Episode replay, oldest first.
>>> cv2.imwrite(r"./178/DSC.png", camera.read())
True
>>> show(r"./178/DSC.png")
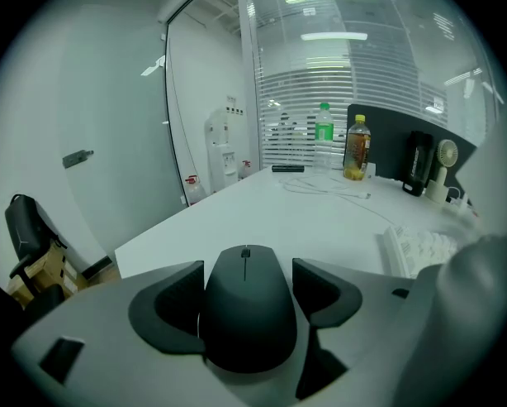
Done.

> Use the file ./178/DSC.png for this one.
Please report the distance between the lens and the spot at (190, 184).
54.0 in.
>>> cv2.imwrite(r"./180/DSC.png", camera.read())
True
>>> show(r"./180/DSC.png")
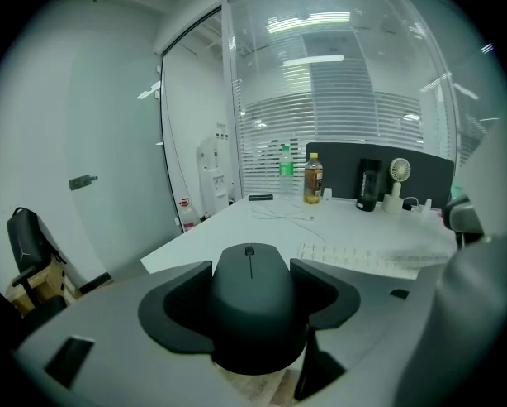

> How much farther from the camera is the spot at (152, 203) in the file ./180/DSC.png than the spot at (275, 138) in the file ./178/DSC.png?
18.9 in.
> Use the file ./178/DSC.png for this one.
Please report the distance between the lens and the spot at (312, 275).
2.7 in.
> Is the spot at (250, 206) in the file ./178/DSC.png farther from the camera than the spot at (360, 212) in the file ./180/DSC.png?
Nope.
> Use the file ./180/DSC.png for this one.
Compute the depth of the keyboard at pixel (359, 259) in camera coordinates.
7.6 in.
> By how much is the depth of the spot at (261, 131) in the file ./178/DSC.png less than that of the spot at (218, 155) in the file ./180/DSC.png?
65.3 in.
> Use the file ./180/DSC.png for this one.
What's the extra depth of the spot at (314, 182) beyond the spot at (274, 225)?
3.6 in.
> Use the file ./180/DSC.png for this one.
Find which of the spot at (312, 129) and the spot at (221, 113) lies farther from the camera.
The spot at (221, 113).
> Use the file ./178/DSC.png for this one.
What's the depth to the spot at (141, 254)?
5.1 in.
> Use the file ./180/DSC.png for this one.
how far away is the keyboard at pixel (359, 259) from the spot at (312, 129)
22.3 in.
